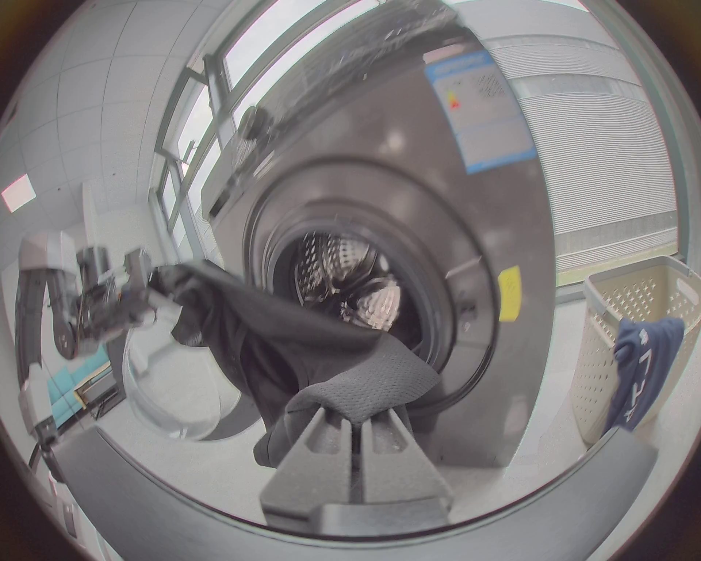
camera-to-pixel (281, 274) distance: 35.8 cm
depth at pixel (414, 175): 16.3 cm
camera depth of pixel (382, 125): 15.3 cm
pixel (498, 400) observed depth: 20.0 cm
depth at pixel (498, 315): 17.0 cm
